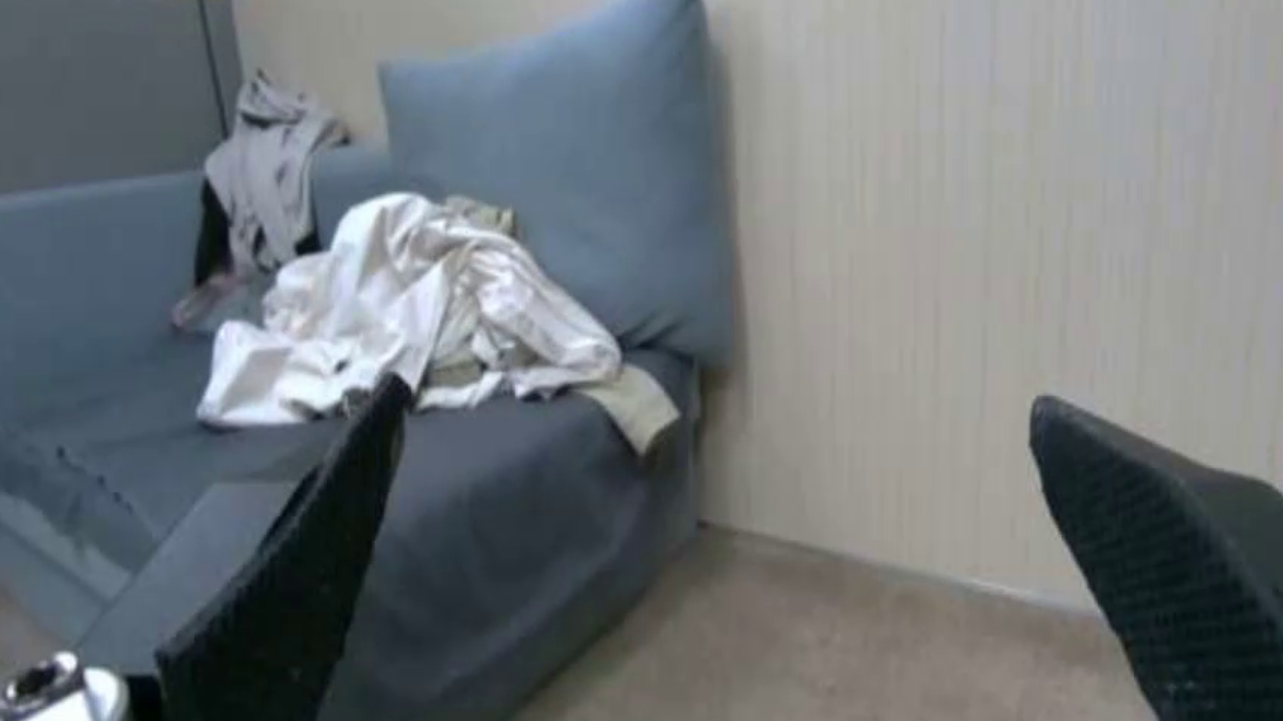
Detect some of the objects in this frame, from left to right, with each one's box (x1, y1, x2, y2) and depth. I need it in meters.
- white cloth: [197, 194, 620, 427], 1.029 m
- gray garment: [205, 71, 346, 277], 1.535 m

